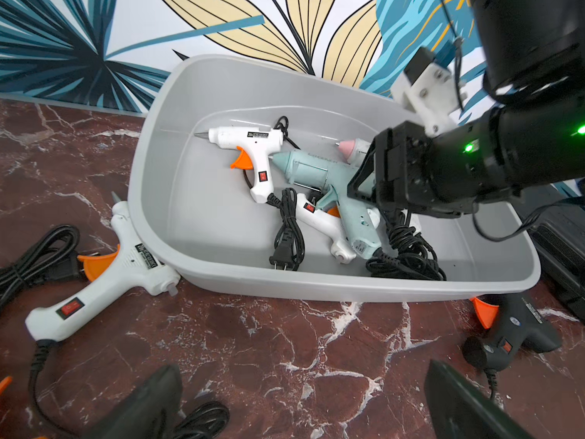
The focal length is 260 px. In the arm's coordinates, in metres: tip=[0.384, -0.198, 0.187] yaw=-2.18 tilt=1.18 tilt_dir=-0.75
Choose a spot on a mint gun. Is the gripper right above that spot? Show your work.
Mint gun: pixel (318, 168)
Where the gripper would land: (238, 417)
Error right in the image: about 0.060 m
Error up in the image: about 0.261 m
Image right, in the arm's axes = (cos(yaw), sin(yaw)) = (cos(-2.18), sin(-2.18)) = (-0.572, -0.820)
Image up, in the arm's axes = (-sin(yaw), cos(yaw)) = (0.820, -0.572)
Move = error right * image right + error up * image up = 0.060 * (-0.572, -0.820) + 0.261 * (0.820, -0.572) = (0.180, -0.198) m
New position = tip + move = (0.384, -0.198) + (0.180, -0.198) = (0.564, -0.396) m
Distance to move = sqrt(0.180^2 + (-0.198)^2) = 0.268 m
Lined up (within 0.02 m)? 0.268 >= 0.02, so no
